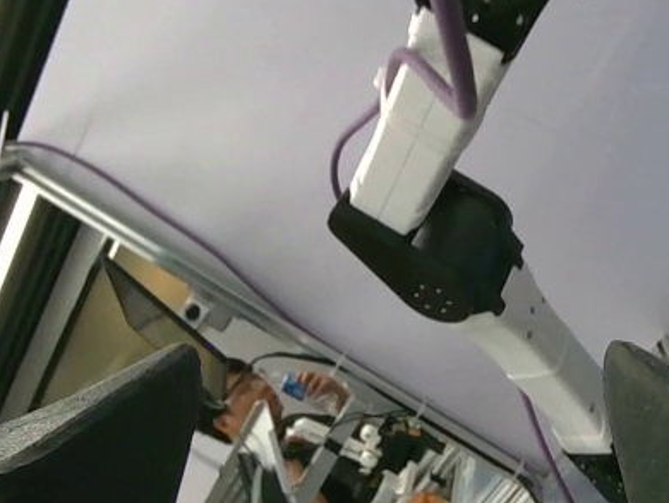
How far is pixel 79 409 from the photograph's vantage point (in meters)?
0.10

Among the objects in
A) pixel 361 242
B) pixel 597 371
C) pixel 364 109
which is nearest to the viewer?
pixel 361 242

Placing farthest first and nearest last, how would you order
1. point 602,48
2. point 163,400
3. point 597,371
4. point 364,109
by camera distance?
point 364,109 → point 602,48 → point 597,371 → point 163,400

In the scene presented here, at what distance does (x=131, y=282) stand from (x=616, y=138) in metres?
0.64

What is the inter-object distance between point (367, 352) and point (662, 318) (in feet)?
1.39

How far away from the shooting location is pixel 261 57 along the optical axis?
2.987ft

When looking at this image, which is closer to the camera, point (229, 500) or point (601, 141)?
point (601, 141)

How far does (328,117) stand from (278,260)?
223 mm

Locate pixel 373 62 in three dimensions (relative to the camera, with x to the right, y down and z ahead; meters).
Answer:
(0.051, -0.244, 0.872)

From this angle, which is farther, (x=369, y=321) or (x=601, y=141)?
(x=369, y=321)

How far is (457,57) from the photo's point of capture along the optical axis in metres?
0.32

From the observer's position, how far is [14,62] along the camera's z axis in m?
2.98

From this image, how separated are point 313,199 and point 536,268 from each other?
0.32 meters

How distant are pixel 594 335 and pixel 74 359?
4245mm

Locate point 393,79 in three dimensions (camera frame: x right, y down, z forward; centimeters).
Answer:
(3.5, -9.8, 38.5)

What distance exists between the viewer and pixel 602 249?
86.6cm

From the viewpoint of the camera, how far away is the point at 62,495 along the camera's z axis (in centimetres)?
9.3

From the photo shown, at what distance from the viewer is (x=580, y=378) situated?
540mm

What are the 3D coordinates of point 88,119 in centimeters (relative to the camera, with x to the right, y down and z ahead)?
(-34.7, -18.8, 100.8)

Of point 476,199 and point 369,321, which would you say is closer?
point 476,199

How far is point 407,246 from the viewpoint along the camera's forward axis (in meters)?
0.47

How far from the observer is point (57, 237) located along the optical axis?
166.41 inches

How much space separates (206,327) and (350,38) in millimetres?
466
